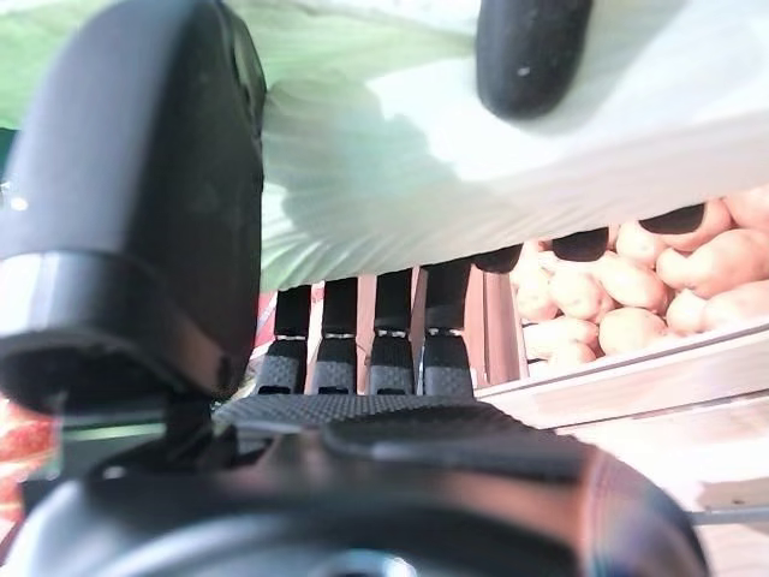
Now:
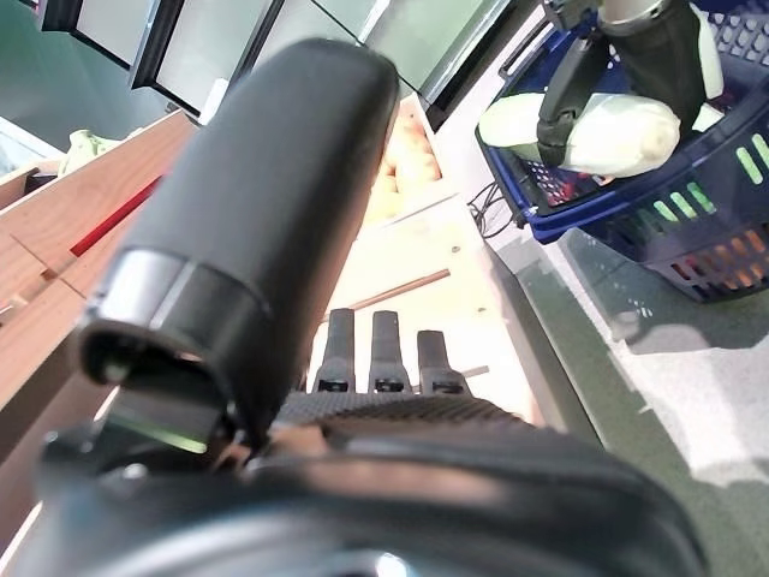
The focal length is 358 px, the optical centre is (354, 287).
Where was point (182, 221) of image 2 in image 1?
moved
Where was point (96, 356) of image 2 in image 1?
on the gripper
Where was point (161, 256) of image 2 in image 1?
moved
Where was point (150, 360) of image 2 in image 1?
on the gripper
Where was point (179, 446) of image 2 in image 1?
moved
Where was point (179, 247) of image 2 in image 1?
moved
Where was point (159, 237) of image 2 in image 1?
moved
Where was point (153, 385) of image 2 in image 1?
on the gripper
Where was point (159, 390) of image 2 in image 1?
on the gripper
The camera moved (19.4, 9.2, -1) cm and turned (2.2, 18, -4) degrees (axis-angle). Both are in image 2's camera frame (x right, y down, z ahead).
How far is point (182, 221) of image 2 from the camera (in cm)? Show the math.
Match in image 1: it moved, so can't triangulate
Depth by eye ≈ 5.2 cm
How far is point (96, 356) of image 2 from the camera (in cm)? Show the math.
Match in image 1: it moves with the camera, so can't triangulate
Depth by eye ≈ 5.1 cm
